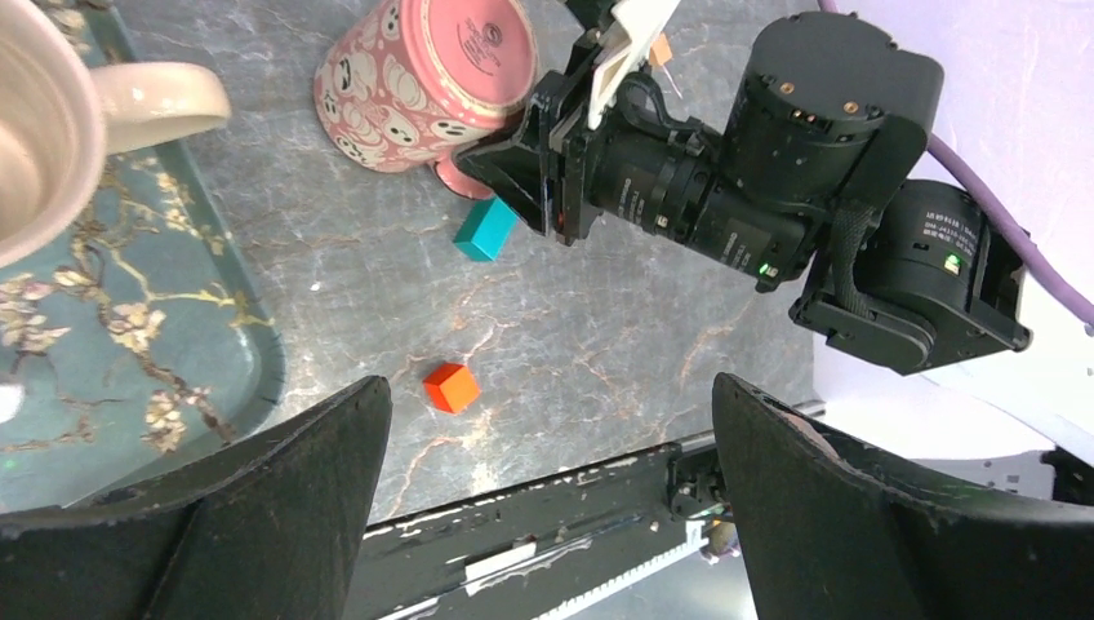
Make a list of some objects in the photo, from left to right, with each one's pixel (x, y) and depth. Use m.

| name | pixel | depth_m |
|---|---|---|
| green floral tray | [137, 342] | 0.283 |
| orange cube | [452, 386] | 0.388 |

